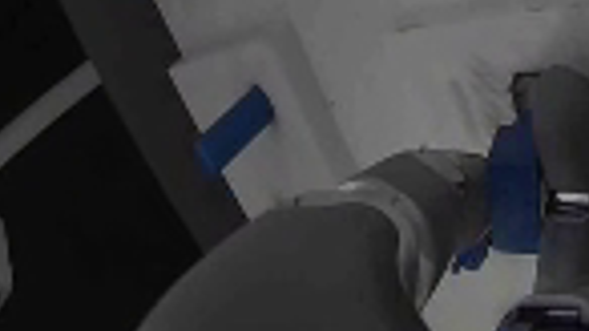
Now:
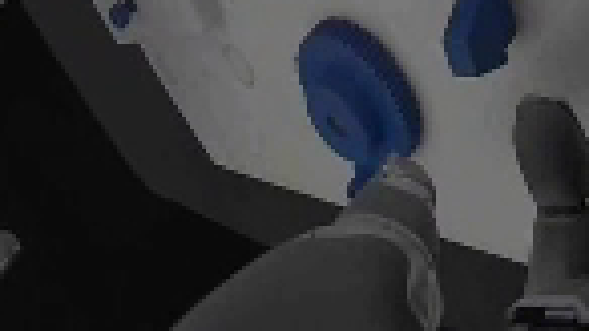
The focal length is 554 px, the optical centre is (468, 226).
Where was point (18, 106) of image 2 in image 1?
[99, 192]
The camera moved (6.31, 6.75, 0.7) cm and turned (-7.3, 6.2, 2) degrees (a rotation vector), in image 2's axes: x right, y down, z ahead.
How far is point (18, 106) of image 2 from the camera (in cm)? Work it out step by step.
In image 1: (99, 192)
Lens distortion: too large to triangulate
Depth ≈ 137.6 cm
